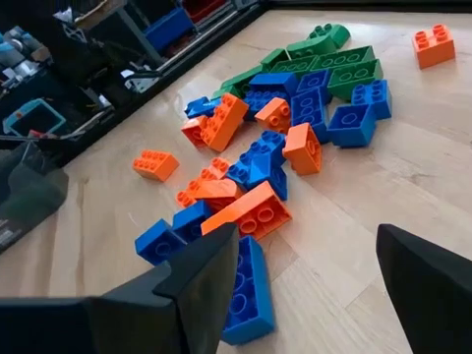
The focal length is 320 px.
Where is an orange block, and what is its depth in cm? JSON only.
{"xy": [434, 44], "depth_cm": 29.2}
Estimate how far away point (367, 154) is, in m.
0.266
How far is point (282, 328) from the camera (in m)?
0.199
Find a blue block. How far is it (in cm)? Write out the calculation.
Pixel: (353, 121)
Opposite edges: (329, 125), (375, 125)
Size in pixels = 375 - 329 = 46 px
Actual size ≈ 3.8 cm
Depth = focal length · actual size / size in pixels = 320 · 3.8 / 46 = 26.4 cm
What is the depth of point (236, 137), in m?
0.382
